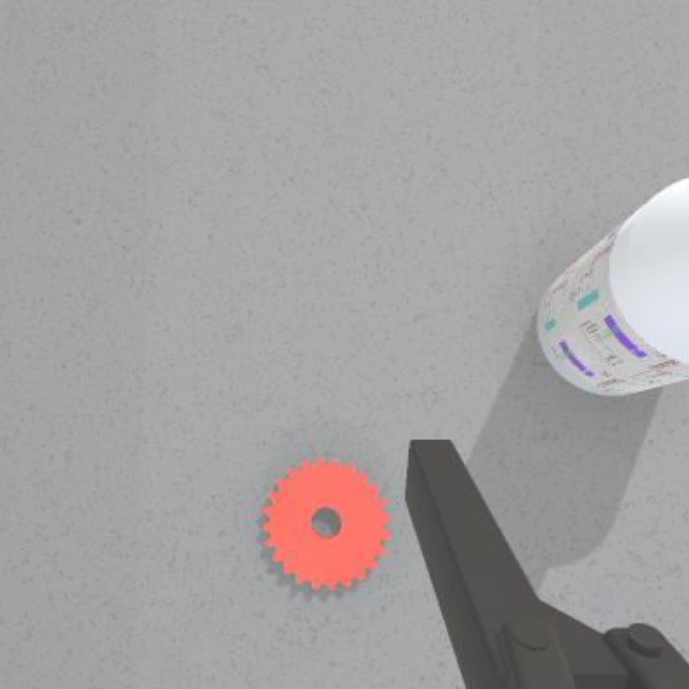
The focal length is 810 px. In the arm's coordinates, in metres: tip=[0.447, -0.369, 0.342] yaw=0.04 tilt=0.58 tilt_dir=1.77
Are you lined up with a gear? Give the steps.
Gear: at (334, 549)
Spot straight below the gripper: (270, 471)
Offset right in the image ≈ 0.031 m
Offset up in the image ≈ -0.035 m
Image right, in the arm's axes = (cos(yaw), sin(yaw)) = (cos(0.04), sin(0.04)) = (0.999, 0.040)
Image up, in the arm's axes = (-sin(yaw), cos(yaw)) = (-0.040, 0.999)
Move = offset right × image right + offset up × image up = 0.031 × (0.999, 0.040) + (-0.035) × (-0.040, 0.999) = (0.032, -0.034) m
New position = tip + move = (0.447, -0.369) + (0.032, -0.034) = (0.479, -0.403) m
Length of the move = √(0.032² + (-0.034)²) = 0.047 m
Lined up (within 0.02 m)? 0.047 ≥ 0.02, so no
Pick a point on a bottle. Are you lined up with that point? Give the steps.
Bottle: at (679, 288)
Spot straight below the gripper: (270, 471)
Offset right in the image ≈ 0.144 m
Offset up in the image ≈ 0.058 m
Image right, in the arm's axes = (cos(yaw), sin(yaw)) = (cos(0.04), sin(0.04)) = (0.999, 0.040)
Image up, in the arm's axes = (-sin(yaw), cos(yaw)) = (-0.040, 0.999)
Move = offset right × image right + offset up × image up = 0.144 × (0.999, 0.040) + 0.058 × (-0.040, 0.999) = (0.142, 0.064) m
New position = tip + move = (0.447, -0.369) + (0.142, 0.064) = (0.589, -0.305) m
Length of the move = √(0.142² + 0.064²) = 0.156 m
Lined up (within 0.02 m)? 0.156 ≥ 0.02, so no
